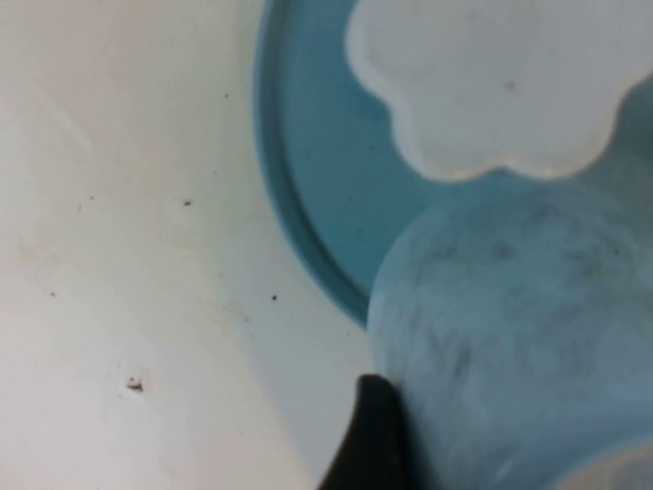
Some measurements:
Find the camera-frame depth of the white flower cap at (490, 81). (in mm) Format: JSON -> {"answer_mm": 215}
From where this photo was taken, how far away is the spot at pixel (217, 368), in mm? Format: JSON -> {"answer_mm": 248}
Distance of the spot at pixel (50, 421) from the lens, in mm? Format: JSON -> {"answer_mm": 257}
